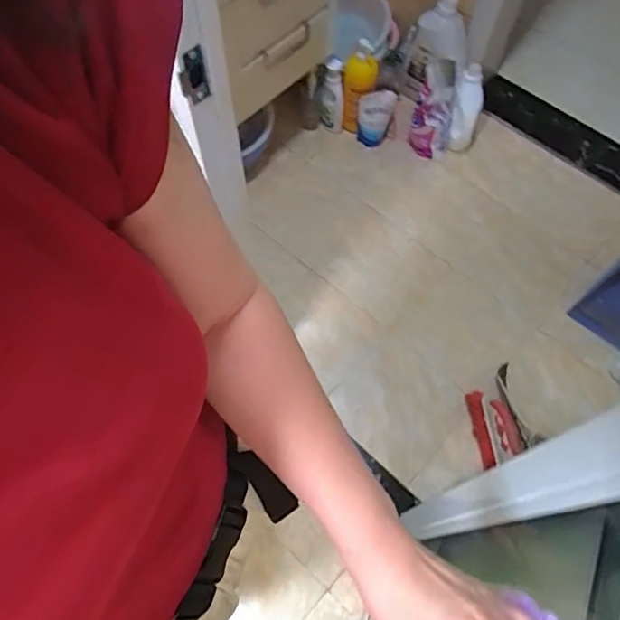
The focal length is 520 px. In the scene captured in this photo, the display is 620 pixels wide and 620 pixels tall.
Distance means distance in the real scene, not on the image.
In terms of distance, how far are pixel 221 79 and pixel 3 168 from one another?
0.480 metres

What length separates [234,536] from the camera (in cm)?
40.6

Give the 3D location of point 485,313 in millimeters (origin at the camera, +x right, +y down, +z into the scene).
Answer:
(500, 9, 1479)

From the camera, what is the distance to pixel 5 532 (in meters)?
0.184

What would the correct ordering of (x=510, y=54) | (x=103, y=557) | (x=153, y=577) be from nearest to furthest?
(x=103, y=557) < (x=153, y=577) < (x=510, y=54)

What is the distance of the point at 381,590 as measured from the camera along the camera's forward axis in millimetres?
321

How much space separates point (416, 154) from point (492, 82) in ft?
1.264

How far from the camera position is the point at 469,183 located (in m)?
1.647

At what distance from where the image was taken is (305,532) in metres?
1.175

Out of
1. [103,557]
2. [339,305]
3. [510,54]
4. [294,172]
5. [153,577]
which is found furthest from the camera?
[510,54]

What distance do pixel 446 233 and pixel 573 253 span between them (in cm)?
37.2

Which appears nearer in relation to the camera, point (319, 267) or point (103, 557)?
point (103, 557)

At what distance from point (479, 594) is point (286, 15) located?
1.236 m

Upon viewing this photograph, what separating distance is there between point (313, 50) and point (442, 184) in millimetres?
577

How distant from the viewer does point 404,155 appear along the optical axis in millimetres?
1645

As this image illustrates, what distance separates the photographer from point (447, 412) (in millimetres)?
1328

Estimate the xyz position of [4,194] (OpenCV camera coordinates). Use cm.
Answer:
(-9.6, -3.6, 16.3)

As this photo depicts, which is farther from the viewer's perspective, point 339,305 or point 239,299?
point 339,305

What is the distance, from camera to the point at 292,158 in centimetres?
165.9

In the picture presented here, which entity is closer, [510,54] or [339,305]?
[339,305]

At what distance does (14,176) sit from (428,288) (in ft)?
4.579

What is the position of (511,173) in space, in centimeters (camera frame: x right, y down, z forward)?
(64.6, -43.8, 166.6)

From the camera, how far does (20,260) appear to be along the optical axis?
6.65 inches
